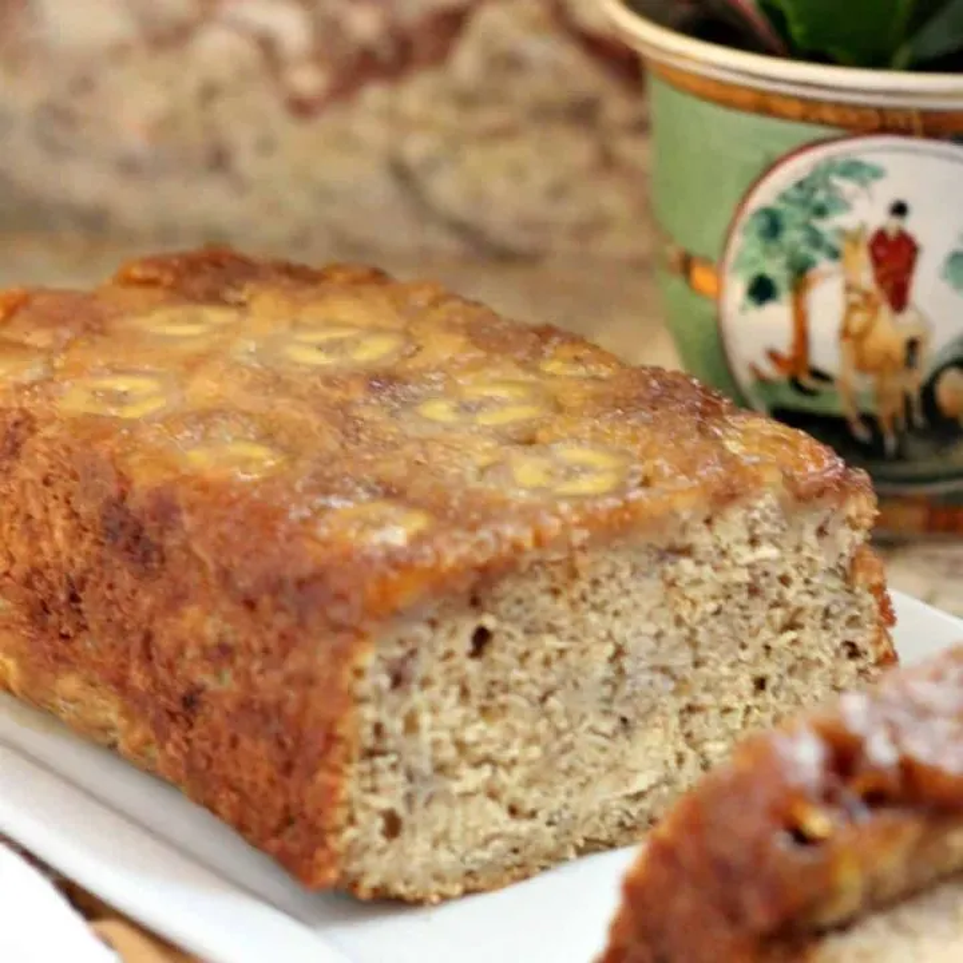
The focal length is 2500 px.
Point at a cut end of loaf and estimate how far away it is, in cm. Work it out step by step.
Position in the image: (597, 694)
Edge pixels: (344, 831), (862, 554)
Size in pixels = sqrt((862 - 344)**2 + (831 - 554)**2) = 587 px
Actual size ~ 10.3 cm
Distance = focal length * actual size / size in pixels = 2500 * 10.3 / 587 = 43.9 cm
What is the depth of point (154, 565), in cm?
44.5
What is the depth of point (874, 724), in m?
0.38
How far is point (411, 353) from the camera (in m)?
0.49
